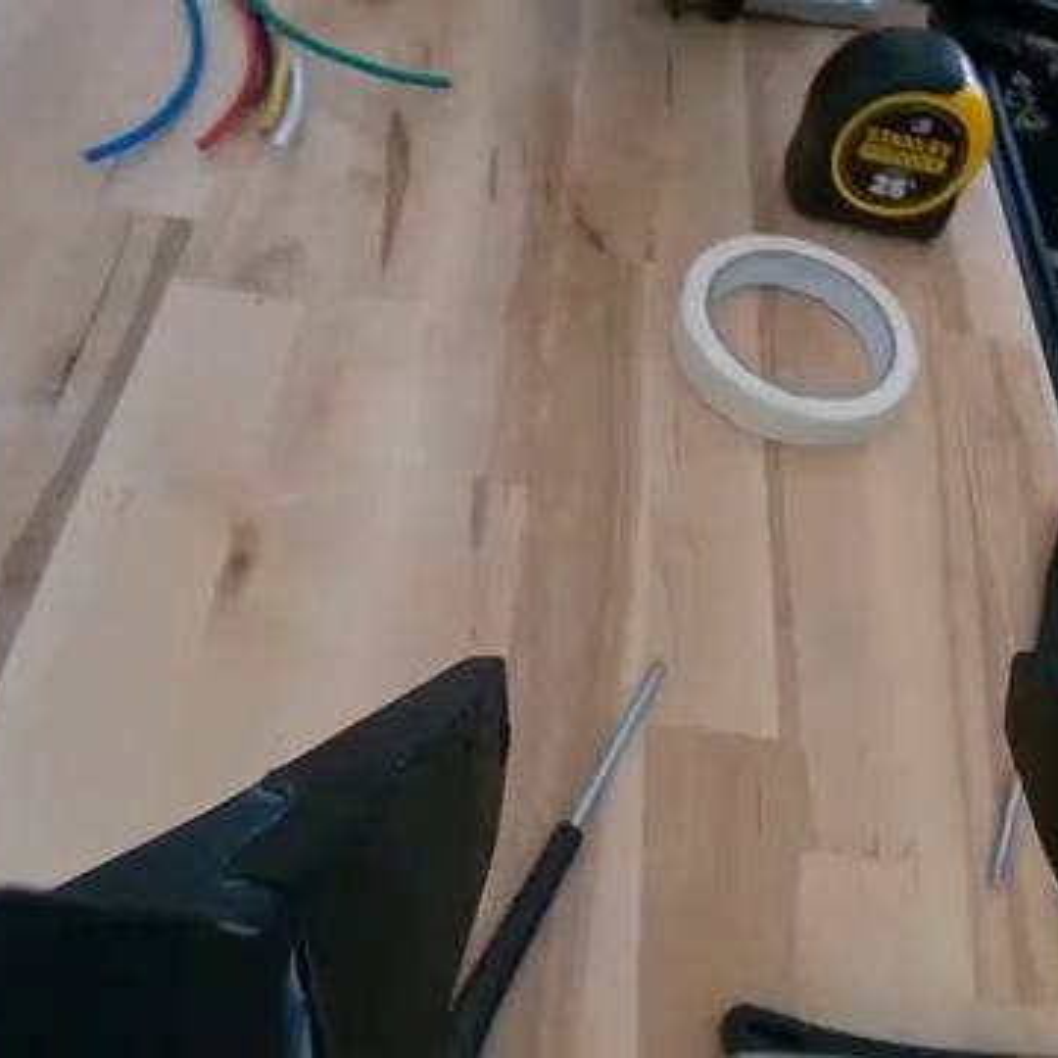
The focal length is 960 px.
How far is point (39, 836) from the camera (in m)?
0.234
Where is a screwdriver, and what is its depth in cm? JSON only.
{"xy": [492, 980], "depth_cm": 23.8}
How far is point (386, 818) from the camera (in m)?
0.072
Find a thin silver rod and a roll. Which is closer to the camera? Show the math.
Thin silver rod: at (653, 674), depth ~ 30.1 cm
Roll: at (777, 263), depth ~ 40.5 cm
Compare the depths: 30.1 < 40.5
Closer to the camera: thin silver rod
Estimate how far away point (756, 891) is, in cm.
27.3
